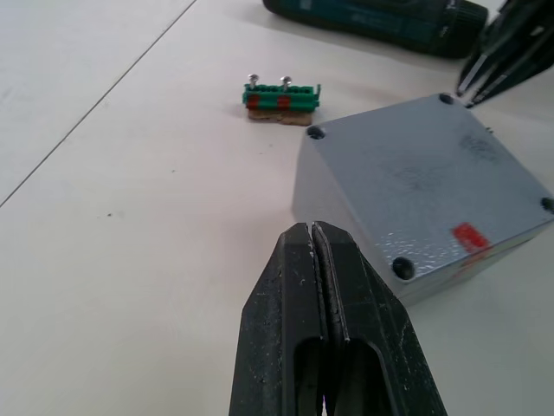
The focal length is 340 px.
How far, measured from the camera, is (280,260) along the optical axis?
0.239 feet

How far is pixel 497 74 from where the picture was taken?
0.165 meters

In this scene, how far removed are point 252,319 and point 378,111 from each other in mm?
122

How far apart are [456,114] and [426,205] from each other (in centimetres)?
5.9

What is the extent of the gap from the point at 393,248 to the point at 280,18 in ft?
0.816

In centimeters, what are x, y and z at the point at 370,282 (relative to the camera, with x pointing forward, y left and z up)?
(6.8, -1.9, -1.5)

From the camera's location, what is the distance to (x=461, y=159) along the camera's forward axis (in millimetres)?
142

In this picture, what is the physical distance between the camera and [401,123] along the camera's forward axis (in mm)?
151

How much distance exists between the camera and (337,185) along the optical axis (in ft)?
0.423

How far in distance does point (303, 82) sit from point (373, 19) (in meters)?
0.073

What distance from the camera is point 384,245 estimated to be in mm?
116

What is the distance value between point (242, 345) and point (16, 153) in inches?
8.30

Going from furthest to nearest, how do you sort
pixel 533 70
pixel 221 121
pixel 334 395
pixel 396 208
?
pixel 221 121 → pixel 533 70 → pixel 396 208 → pixel 334 395

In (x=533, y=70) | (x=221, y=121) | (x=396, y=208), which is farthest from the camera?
(x=221, y=121)

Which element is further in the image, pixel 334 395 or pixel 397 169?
pixel 397 169

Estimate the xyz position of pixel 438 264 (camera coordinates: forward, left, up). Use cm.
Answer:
(11.3, -5.4, -1.9)

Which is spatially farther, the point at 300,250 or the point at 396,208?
the point at 396,208

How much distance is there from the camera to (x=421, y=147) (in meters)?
0.144

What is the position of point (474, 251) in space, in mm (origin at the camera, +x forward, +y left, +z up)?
(117, -68, -16)

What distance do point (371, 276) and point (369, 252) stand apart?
5.1 cm

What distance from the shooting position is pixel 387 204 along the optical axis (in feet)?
0.410

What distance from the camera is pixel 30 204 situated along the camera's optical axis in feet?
0.594
